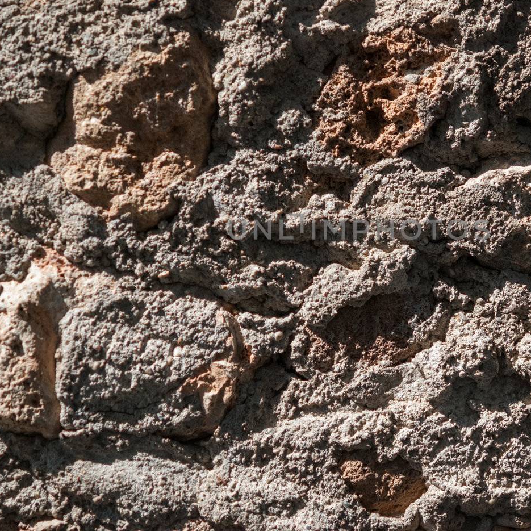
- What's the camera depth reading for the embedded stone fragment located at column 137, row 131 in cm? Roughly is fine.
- Somewhere near 90 centimeters.
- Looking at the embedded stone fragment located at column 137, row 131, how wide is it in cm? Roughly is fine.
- It measures about 11 centimeters.
